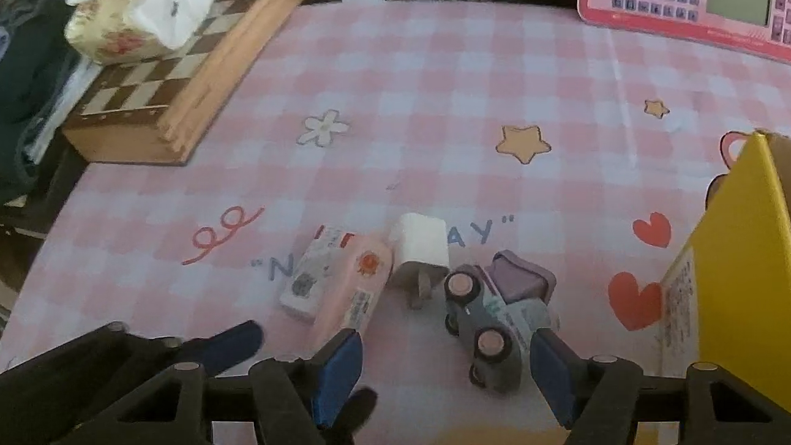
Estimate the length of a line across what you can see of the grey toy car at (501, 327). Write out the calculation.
Physical size ≈ 6.5 cm
Opposite edges: (500, 251), (502, 392)
Apparent size = sqrt((502 - 500)^2 + (392 - 251)^2) = 141 px
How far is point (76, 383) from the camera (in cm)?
11.8
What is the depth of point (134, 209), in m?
0.29
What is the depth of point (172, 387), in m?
0.08
